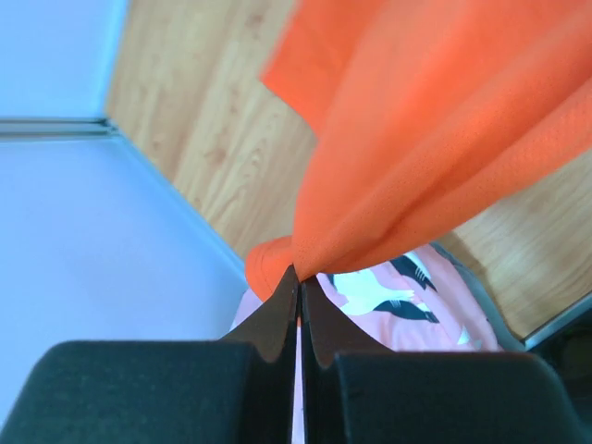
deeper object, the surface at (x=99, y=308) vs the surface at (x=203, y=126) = the surface at (x=203, y=126)
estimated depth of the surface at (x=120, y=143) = 68 centimeters
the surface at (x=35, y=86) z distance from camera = 57 centimeters
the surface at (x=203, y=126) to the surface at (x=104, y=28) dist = 26 centimeters
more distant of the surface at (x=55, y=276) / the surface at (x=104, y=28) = the surface at (x=104, y=28)
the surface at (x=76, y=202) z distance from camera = 55 centimeters
